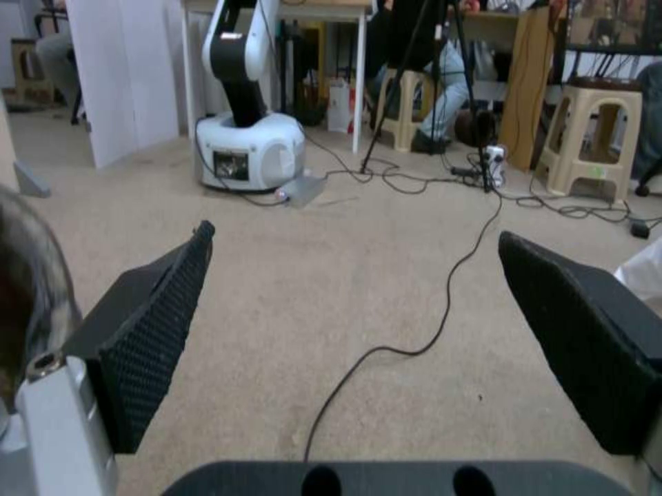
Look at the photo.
Pixel (624, 54) closer than pixel (495, 82)? Answer yes or no. -> Yes
Now find how far pixel (495, 82) is from pixel (436, 151). Give it in m. -> Somewhere around 0.73 m.
What's the depth of pixel (101, 160) in this frame? Give it in m. -> Depth: 1.73 m.
